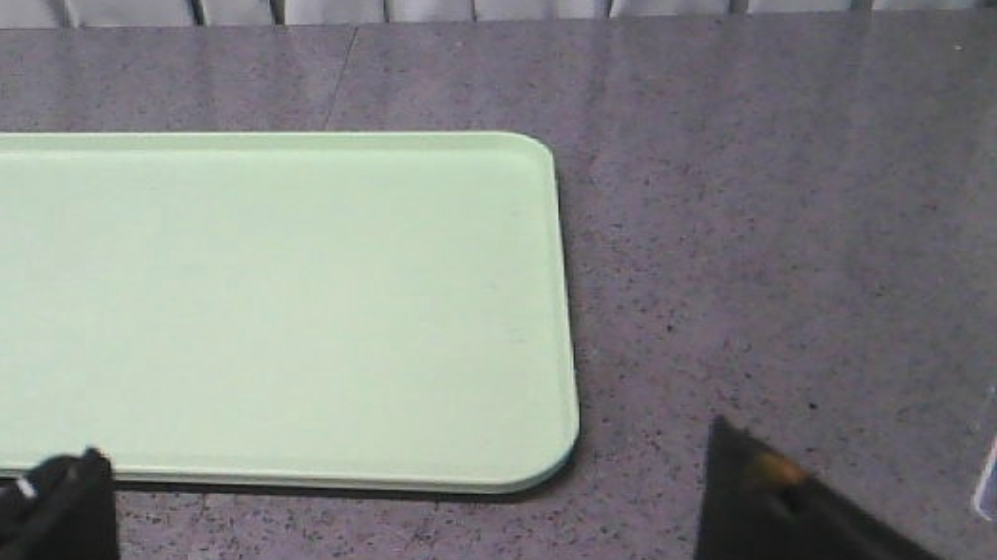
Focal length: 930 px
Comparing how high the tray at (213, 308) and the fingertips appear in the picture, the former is higher.
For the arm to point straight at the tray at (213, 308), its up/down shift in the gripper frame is 0.105 m down.
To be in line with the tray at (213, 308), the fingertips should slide 0.085 m to the left.
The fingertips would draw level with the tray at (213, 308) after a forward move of 0.304 m.
